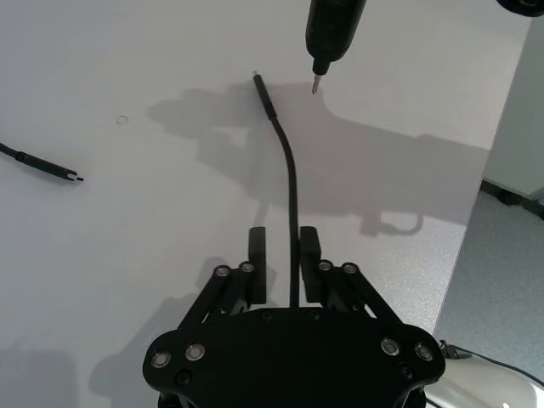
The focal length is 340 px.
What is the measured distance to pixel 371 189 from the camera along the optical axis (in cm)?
24.4

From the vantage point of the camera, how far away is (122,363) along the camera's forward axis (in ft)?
0.550

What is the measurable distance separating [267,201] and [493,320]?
1.181 metres

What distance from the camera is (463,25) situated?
13.74 inches

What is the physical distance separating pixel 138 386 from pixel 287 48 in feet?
0.913

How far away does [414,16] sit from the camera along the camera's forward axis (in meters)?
0.349

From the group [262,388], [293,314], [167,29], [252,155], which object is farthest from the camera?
[167,29]

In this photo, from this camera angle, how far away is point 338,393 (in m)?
0.091

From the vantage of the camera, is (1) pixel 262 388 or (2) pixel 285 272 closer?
(1) pixel 262 388

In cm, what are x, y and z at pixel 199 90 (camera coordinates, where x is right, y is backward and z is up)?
(-5.5, -25.8, 8.9)

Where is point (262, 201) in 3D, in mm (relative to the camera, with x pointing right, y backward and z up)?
(-6, -223, 3)

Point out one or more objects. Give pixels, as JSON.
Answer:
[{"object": "data cable", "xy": [293, 195]}]

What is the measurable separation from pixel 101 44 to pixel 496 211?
1.444 meters

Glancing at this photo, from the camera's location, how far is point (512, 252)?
1.210m

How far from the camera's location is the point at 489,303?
1.099 metres

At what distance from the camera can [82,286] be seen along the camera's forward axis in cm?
18.2

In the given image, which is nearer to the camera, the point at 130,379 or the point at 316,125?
the point at 130,379

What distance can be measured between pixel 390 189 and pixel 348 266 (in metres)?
0.115
